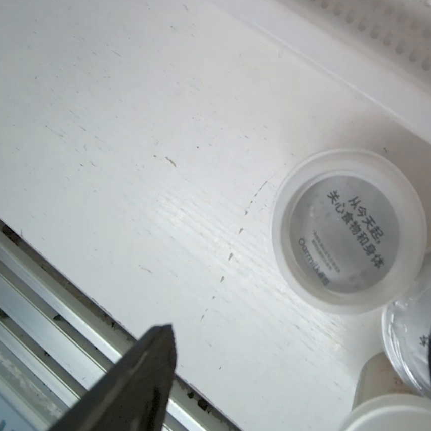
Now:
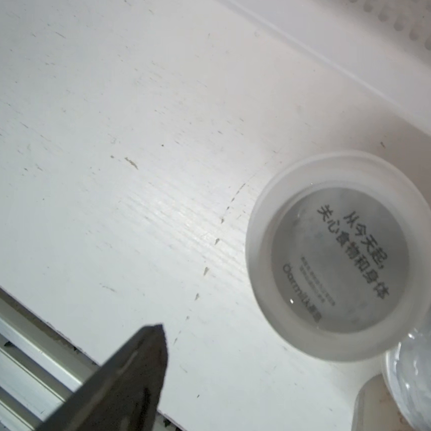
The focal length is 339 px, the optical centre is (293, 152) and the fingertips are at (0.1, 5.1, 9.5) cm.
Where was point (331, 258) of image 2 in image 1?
[338, 233]
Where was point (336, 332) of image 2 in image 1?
[340, 292]
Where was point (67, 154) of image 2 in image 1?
[116, 153]
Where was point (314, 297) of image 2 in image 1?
[323, 265]
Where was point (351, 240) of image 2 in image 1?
[354, 219]
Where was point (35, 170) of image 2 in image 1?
[89, 166]
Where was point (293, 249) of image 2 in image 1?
[307, 226]
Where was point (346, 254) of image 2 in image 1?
[349, 231]
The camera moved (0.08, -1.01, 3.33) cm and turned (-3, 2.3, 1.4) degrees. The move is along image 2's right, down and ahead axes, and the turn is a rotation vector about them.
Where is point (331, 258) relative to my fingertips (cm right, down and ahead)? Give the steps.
In image 1: (338, 233)
Lens distortion: small
Without the rotation = (338, 233) rotated by (3, -2.3, -1.4) degrees = (326, 213)
Parallax in y = 213 - 258 = -45 px
Pixels from centre = 213 - 152 = 61 px
Depth = (focal length * move down - pixels from centre * move ahead) / parallax = (339 * (-1.01) - 61 * 3.33) / (-45) = (-342.39 - 203.13) / (-45) = -545.52 / (-45) = 12.1 cm
Right of the camera ~ 1.3 cm
Down from the camera ~ 3.5 cm
From the fingertips = (right, down, depth) - fingertips = (1.3, 3.5, 12.1) - (0.1, 5.1, 9.5) = (1.2, -1.6, 2.6) cm
Is that point where the fingertips would close? no
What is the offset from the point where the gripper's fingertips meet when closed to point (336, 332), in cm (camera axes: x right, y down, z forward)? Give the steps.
In image 1: (340, 292)
Lens distortion: small
Without the rotation = (340, 292) rotated by (3, -2.3, -1.4) degrees = (329, 270)
Parallax in y = 270 - 332 = -62 px
Pixels from centre = 270 - 152 = 118 px
Depth = (focal length * move down - pixels from centre * move ahead) / parallax = (339 * (-1.01) - 118 * 3.33) / (-62) = (-342.39 - 392.94) / (-62) = -735.33 / (-62) = 11.9 cm
Right of the camera ~ 1.5 cm
Down from the camera ~ 5.9 cm
From the fingertips = (right, down, depth) - fingertips = (1.5, 5.9, 11.9) - (0.1, 5.1, 9.5) = (1.4, 0.8, 2.4) cm
Is that point where the fingertips would close? no
